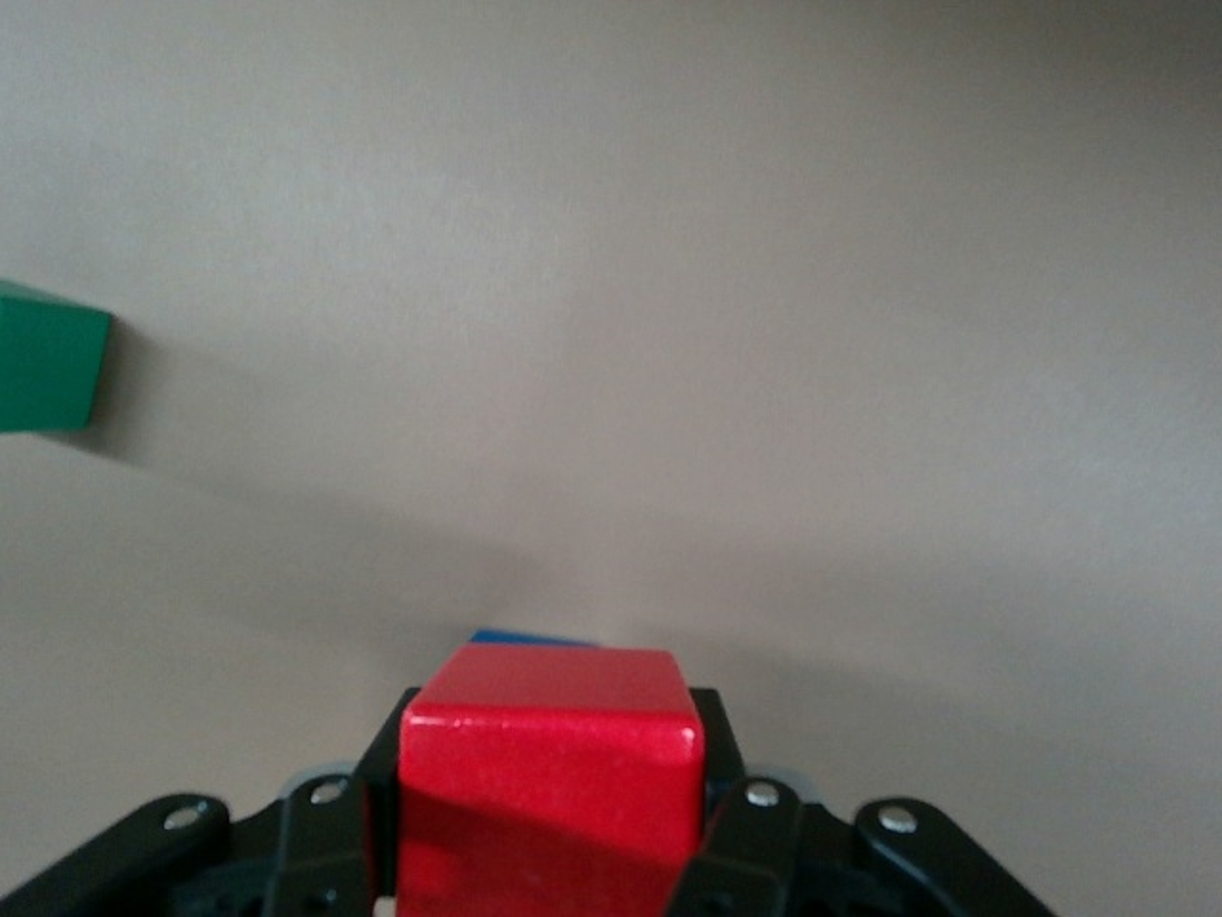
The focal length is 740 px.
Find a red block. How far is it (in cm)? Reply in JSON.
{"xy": [554, 759], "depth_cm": 12.3}
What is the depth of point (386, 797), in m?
0.13
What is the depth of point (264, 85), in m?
0.28
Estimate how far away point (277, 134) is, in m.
0.28
